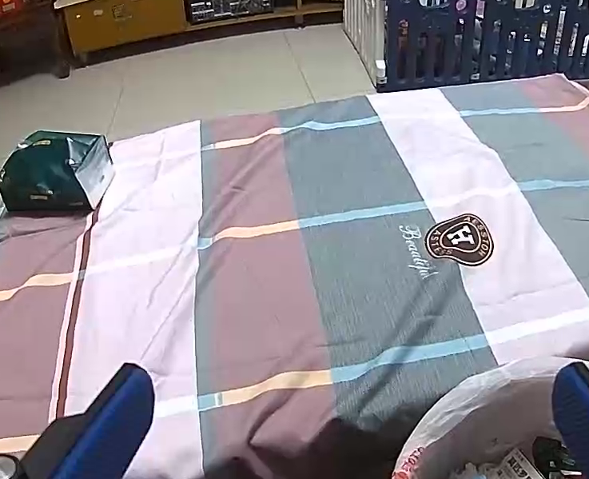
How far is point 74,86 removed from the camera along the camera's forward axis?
2.161m

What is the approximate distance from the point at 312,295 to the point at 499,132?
0.413m

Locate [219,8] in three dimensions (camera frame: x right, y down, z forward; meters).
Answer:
(-0.403, -1.157, 2.271)

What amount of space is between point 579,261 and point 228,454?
16.40 inches

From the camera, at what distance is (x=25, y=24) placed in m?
2.031

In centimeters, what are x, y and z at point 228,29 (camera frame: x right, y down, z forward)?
(-37.5, -112.8, 247.5)

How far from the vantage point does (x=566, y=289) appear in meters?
0.458

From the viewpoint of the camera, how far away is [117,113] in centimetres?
189.6

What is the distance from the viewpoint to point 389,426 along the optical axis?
1.272ft

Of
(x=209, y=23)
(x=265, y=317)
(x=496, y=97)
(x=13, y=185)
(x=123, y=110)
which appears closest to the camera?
(x=265, y=317)

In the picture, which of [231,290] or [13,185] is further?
[13,185]

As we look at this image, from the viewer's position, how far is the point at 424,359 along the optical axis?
420mm

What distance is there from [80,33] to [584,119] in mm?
2313

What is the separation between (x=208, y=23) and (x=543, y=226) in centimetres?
220.4

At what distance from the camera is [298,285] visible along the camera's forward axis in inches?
19.71

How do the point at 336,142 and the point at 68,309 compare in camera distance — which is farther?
the point at 336,142

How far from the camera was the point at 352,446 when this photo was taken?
385 mm

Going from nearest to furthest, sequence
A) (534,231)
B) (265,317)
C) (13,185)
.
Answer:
(265,317) < (534,231) < (13,185)

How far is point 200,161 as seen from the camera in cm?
68.1

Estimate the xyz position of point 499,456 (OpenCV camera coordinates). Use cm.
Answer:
(21.4, 23.6, 45.9)

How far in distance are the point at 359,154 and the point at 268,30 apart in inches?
79.55

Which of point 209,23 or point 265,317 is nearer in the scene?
point 265,317

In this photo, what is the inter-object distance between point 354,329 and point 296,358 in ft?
0.204
